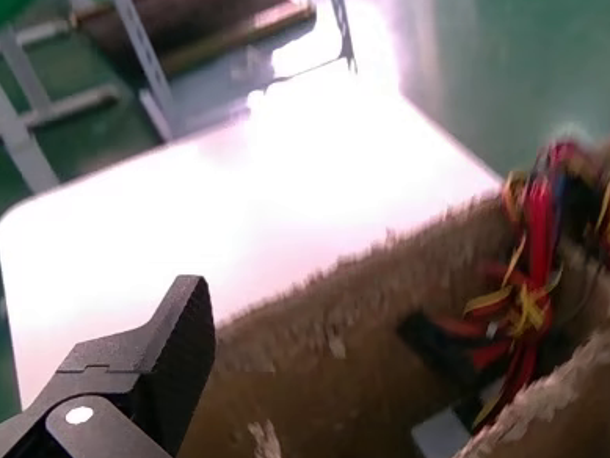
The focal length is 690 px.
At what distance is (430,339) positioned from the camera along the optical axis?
376 mm

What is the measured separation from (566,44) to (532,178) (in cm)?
226.9

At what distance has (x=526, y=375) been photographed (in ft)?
1.255

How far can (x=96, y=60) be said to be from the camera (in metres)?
2.955

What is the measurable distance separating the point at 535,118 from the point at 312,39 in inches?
29.82

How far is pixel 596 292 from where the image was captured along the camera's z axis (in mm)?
332

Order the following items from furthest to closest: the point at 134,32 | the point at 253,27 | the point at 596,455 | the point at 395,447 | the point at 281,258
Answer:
the point at 253,27, the point at 134,32, the point at 281,258, the point at 395,447, the point at 596,455

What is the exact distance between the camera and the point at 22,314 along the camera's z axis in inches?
32.76

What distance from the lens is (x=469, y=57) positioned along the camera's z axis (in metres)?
2.472

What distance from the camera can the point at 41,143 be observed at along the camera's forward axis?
253.6 cm

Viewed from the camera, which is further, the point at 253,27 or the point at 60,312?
the point at 253,27

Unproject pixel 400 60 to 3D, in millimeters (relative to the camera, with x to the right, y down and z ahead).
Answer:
(363, -630, 2559)

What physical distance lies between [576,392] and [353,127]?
701 millimetres

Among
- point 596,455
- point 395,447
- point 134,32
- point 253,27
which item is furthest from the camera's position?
point 253,27

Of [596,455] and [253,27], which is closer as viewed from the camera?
[596,455]

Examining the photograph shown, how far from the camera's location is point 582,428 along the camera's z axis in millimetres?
344

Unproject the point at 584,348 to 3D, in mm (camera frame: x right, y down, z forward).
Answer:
(140, 60, 327)

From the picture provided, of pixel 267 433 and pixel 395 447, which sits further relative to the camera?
pixel 395 447

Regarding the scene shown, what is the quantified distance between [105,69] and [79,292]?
2.206 metres

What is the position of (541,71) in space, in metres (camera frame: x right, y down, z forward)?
(0.819, -0.545, 2.299)

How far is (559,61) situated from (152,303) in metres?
1.966

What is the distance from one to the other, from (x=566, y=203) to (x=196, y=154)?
0.708 metres

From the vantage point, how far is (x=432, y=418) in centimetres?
41.6
